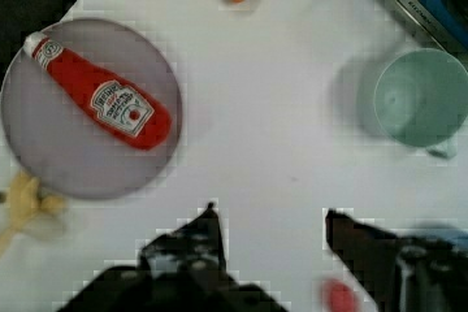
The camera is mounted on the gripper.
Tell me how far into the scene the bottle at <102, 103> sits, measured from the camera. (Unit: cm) 48 cm
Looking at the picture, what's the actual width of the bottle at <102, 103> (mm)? 57 mm
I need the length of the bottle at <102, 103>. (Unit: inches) 9 in
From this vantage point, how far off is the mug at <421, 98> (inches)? 21 in
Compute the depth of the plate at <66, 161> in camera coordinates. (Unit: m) 0.53 m
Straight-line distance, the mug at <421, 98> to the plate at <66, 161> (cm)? 47 cm
